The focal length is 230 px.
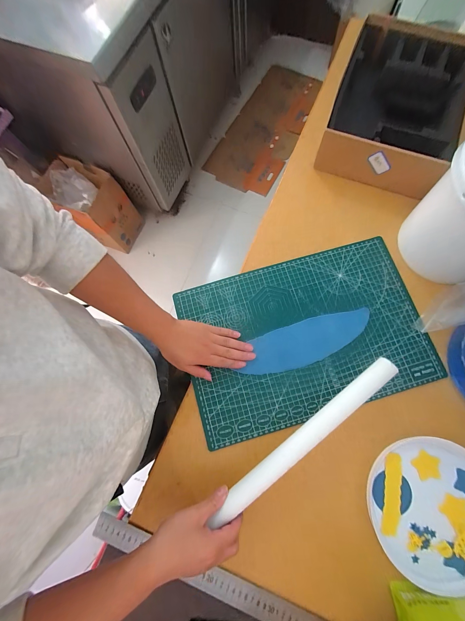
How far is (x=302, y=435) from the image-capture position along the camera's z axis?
339mm

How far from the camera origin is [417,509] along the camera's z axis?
1.101 feet

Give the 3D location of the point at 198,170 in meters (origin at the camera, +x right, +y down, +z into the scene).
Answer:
(-0.190, -0.828, 1.469)

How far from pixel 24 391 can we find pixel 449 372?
23.30 inches

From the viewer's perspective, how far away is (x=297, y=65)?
6.344ft

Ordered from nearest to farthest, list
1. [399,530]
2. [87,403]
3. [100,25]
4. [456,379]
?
[87,403] < [399,530] < [456,379] < [100,25]

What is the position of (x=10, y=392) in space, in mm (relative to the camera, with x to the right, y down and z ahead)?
(-154, 59, 168)

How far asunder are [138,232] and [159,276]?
0.26 m

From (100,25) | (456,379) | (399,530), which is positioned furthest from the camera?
(100,25)

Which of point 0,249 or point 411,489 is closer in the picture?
point 0,249

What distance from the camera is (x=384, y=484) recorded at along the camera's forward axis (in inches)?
13.73

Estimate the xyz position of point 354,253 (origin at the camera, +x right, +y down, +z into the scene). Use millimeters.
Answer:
(253, -113, 472)

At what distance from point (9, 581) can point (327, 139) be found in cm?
72.6

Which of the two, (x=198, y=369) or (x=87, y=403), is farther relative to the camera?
(x=198, y=369)

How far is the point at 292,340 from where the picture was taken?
42.8cm

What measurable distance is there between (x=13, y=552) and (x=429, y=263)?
67.8cm

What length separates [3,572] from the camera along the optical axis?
7.12 inches

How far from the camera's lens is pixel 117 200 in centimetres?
124.1

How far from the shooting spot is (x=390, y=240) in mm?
478

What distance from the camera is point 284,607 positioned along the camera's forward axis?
317mm

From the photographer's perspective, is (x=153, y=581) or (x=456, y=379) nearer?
(x=153, y=581)

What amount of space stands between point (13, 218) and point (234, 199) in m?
1.39

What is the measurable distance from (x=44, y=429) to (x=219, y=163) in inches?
65.35
